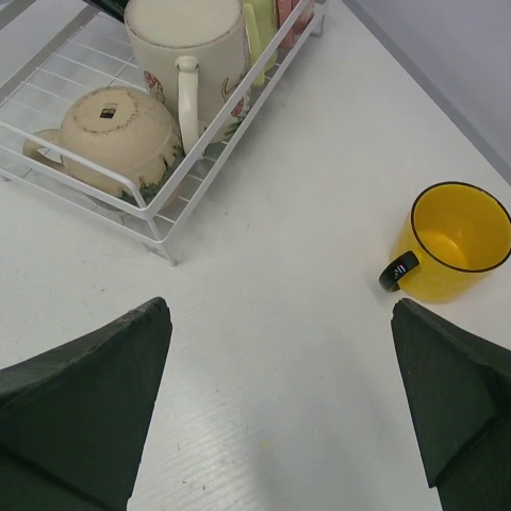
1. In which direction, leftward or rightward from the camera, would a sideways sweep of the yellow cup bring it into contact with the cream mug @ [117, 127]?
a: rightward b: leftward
b
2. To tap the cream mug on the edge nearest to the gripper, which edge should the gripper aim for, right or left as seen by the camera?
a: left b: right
b
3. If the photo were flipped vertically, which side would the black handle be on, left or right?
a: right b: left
a
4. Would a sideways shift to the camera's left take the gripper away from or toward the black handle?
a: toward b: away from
b
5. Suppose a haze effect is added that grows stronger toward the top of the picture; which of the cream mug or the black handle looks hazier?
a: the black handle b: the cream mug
b
